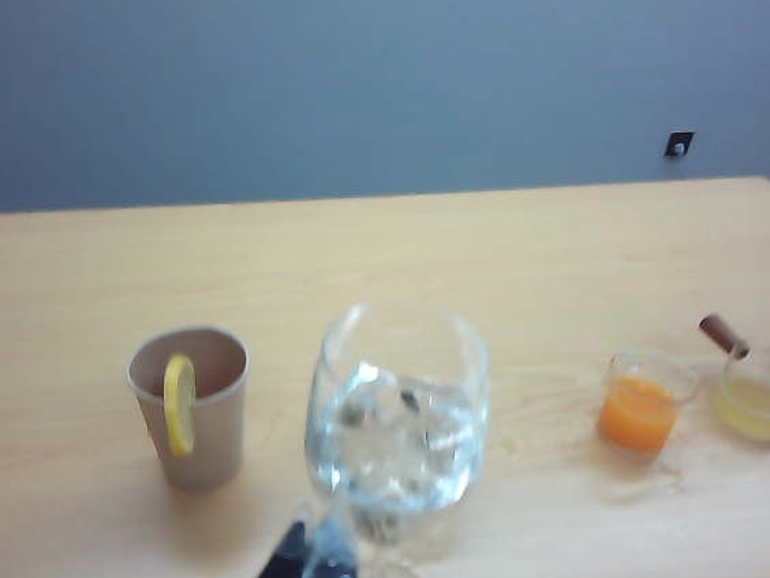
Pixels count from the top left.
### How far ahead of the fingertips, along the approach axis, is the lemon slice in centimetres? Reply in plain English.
21.1 cm along the approach axis.

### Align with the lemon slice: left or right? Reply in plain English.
Left, as far as I can tell.

